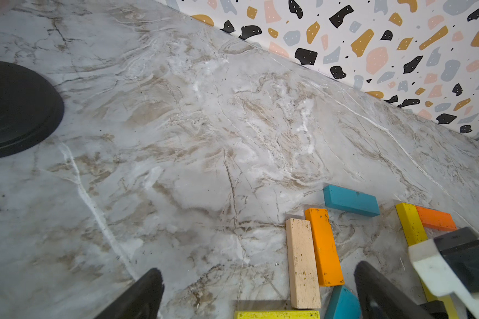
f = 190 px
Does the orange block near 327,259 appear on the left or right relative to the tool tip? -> right
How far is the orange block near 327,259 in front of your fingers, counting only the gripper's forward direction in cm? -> 9.4cm
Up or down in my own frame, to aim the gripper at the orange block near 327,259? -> down
